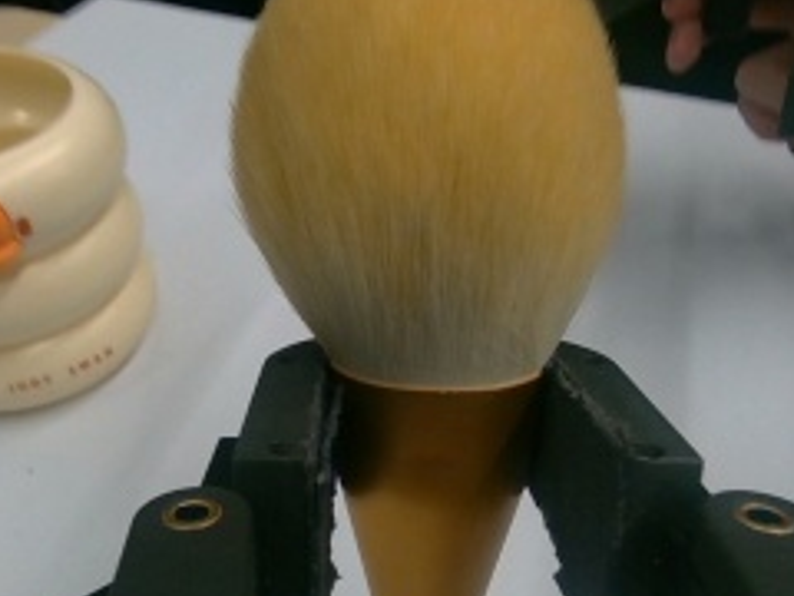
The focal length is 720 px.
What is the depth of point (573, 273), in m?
0.08
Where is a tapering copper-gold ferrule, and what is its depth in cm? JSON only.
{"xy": [431, 458], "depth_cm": 9.2}
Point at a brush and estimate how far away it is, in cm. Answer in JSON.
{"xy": [425, 134], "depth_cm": 7.1}
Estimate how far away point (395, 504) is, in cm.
9.5
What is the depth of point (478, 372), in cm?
8.6
